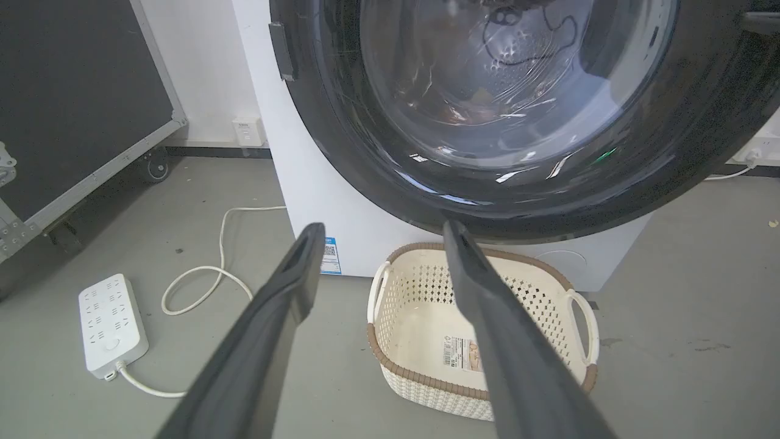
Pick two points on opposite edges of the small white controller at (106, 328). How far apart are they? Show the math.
Physical span ≈ 11.3 cm
Opposite edges: (82, 336), (140, 319)
Span in pixels = sqrt((140 - 82)^2 + (336 - 319)^2) = 60 px
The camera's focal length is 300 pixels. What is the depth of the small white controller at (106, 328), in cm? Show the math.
Distance from the camera = focal length * physical span / span in pixels = 300 * 11.3 / 60 = 56.5 cm
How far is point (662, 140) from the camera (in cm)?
32.6
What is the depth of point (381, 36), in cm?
36.4
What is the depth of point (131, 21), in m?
0.81
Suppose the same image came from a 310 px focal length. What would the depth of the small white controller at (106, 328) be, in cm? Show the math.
Distance from the camera = focal length * physical span / span in pixels = 310 * 11.3 / 60 = 58.4 cm
